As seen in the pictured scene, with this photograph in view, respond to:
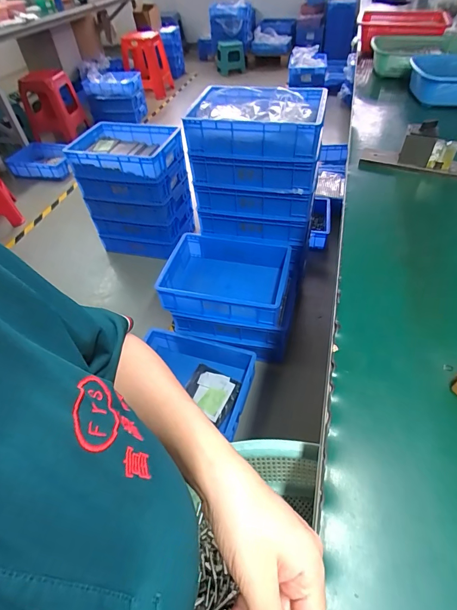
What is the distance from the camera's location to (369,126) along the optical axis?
0.81 metres

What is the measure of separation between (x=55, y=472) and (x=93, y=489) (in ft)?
0.07

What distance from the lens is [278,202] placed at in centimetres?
110.4

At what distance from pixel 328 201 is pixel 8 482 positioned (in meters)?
1.75

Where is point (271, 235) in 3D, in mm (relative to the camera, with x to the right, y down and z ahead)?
(153, -245, 1204)

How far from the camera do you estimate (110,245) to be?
1660 millimetres

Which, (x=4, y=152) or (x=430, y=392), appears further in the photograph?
(x=4, y=152)

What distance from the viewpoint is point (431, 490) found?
308mm

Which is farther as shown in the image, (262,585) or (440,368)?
(440,368)

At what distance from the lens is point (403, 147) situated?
0.64m

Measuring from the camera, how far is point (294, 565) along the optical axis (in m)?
0.21

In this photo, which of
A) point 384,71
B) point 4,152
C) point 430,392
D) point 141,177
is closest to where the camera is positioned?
point 430,392

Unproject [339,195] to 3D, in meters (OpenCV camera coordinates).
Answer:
(0.579, -0.573, 1.771)

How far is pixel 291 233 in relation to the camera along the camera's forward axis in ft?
3.86

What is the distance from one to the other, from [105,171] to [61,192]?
3.002 feet

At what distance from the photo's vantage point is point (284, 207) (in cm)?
111.3

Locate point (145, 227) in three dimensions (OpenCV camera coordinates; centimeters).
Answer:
(-36.7, -34.9, 154.3)

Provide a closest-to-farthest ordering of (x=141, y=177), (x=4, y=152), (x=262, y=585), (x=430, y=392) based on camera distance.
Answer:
(x=262, y=585)
(x=430, y=392)
(x=141, y=177)
(x=4, y=152)

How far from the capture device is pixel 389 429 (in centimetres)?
34.5

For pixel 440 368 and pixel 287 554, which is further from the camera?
pixel 440 368

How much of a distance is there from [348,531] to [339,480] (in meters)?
0.04

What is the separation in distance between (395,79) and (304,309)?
839 millimetres

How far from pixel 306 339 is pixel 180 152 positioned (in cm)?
97.6
